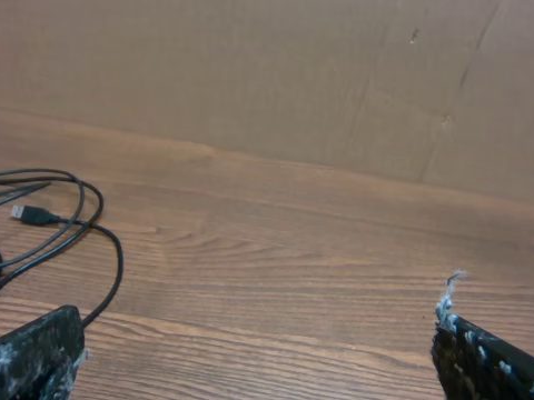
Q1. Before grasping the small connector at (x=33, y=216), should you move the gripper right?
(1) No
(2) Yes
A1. (1) No

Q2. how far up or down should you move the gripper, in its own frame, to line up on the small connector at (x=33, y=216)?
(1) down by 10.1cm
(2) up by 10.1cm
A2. (1) down by 10.1cm

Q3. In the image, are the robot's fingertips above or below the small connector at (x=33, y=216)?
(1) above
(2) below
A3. (2) below

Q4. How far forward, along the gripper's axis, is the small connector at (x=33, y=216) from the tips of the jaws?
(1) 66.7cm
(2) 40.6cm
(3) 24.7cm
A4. (3) 24.7cm

